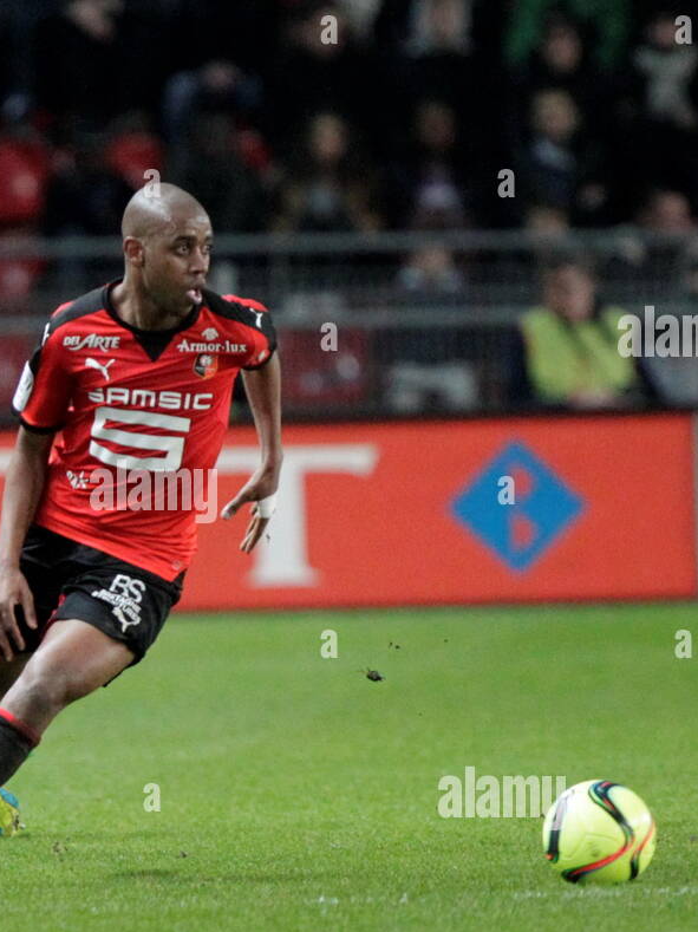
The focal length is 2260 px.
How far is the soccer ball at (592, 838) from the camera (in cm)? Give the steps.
Opposite edges: (541, 831), (657, 831)
True span ≈ 32.4 cm
Apparent span = 657 − 541 = 116 px
Depth = focal length × true span / apparent span = 2260 × 32.4 / 116 = 631.2 cm
